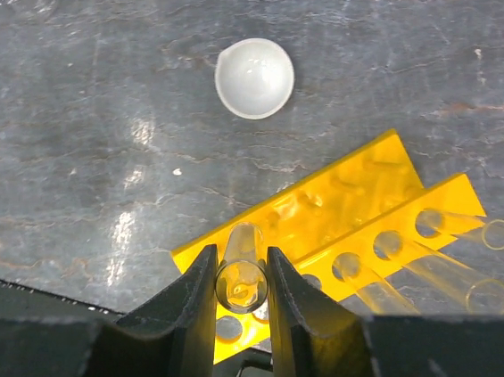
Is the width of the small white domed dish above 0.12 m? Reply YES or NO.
NO.
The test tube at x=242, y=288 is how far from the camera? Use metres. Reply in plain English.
The camera is separated from the test tube at x=242, y=288 by 0.119 m.
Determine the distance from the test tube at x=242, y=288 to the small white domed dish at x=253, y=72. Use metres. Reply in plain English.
The real-world distance between the test tube at x=242, y=288 and the small white domed dish at x=253, y=72 is approximately 0.228 m.
